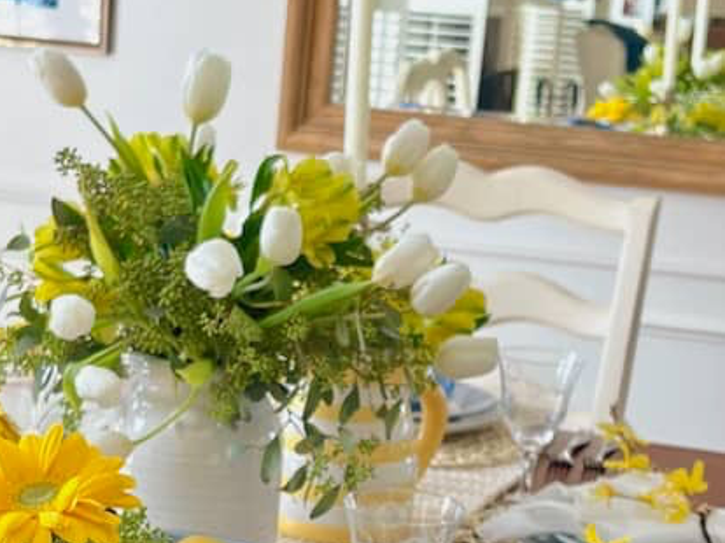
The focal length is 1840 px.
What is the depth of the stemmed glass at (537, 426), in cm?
181.8
